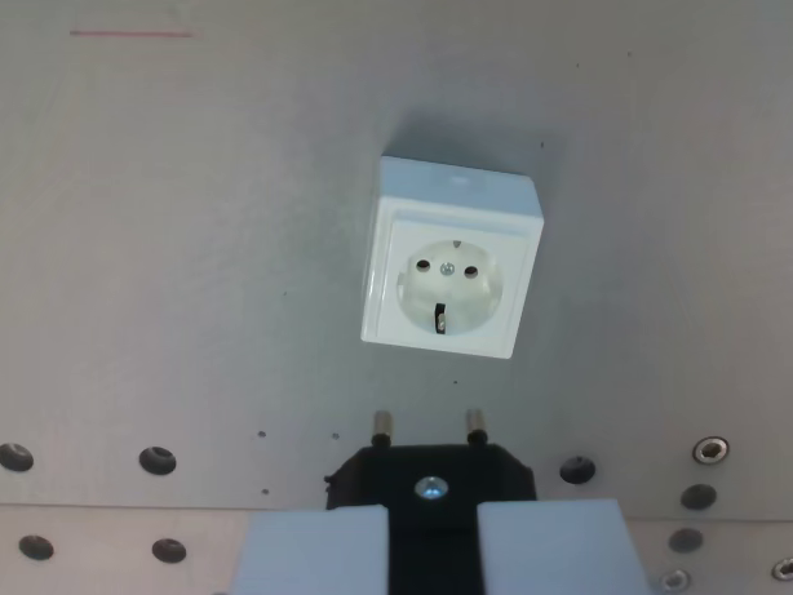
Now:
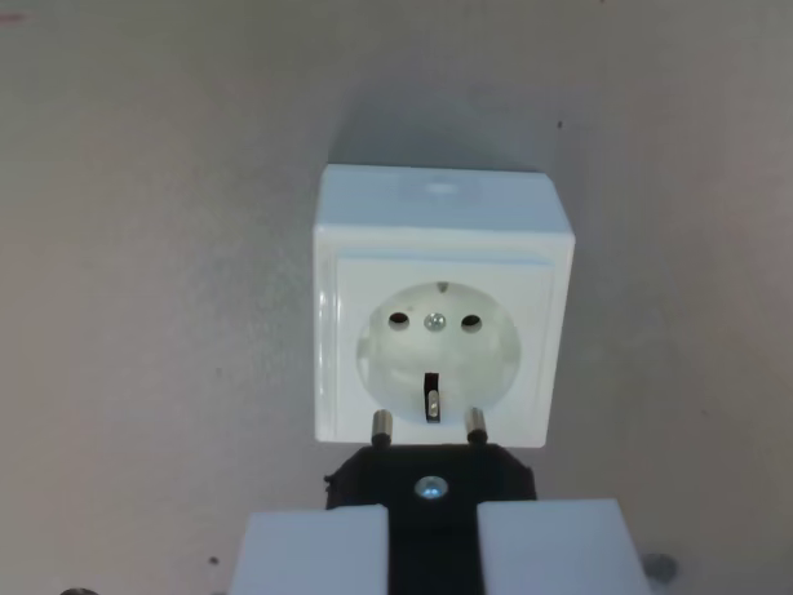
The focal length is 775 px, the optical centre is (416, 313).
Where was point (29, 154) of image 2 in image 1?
[179, 128]
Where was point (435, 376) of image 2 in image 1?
[443, 305]
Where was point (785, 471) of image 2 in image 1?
[677, 404]
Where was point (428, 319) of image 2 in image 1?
[442, 266]
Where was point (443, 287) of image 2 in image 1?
[457, 244]
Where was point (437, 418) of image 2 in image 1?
[443, 331]
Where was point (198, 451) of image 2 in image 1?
[263, 350]
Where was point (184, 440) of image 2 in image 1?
[254, 341]
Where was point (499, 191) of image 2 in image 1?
[497, 186]
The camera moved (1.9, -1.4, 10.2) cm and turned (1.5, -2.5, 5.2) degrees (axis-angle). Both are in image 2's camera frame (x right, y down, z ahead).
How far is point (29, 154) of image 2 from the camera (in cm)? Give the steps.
In image 1: (179, 128)
Lens distortion: small
Without the rotation = (179, 128) rotated by (-1.5, 2.5, -5.2) degrees = (202, 172)
Shift in x = 202 - 29 = 173 px
Pixels from centre = 202 - 416 = -214 px
Depth = (focal length * move right - pixels from centre * move ahead) / shift = (775 * 1.9 - (-214) * 10.2) / 173 = (1472.5 - (-2182.8)) / 173 = 3655.3 / 173 = 21.1 cm
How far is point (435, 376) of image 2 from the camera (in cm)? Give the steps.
In image 1: (443, 305)
Lens distortion: small
Without the rotation = (443, 305) rotated by (-1.5, 2.5, -5.2) degrees = (477, 321)
Shift in y = 321 - 376 = -55 px
Pixels from centre = 321 - 313 = 8 px
Depth = (focal length * move down - pixels from centre * move ahead) / shift = (775 * (-1.4) - 8 * 10.2) / (-55) = (-1085 - 81.6) / (-55) = -1166.6 / (-55) = 21.2 cm
